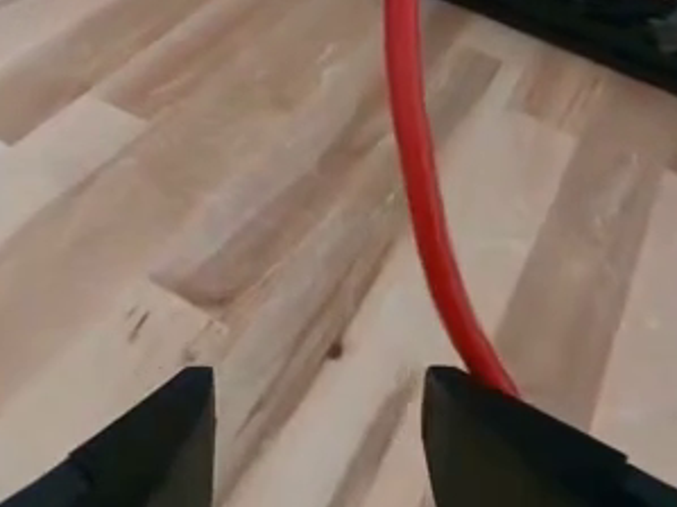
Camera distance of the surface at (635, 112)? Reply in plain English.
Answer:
Around 0.447 m.
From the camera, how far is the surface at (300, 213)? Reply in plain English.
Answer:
Approximately 0.326 m.
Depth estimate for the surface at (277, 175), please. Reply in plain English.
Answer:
The depth is 0.339 m.
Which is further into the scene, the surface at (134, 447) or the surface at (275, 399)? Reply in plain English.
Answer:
The surface at (275, 399) is further.
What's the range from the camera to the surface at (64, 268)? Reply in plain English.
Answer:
Approximately 0.274 m.
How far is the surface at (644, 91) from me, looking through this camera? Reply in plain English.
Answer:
It's 0.465 m away.
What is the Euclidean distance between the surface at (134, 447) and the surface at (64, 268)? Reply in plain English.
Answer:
I'd say 0.218 m.
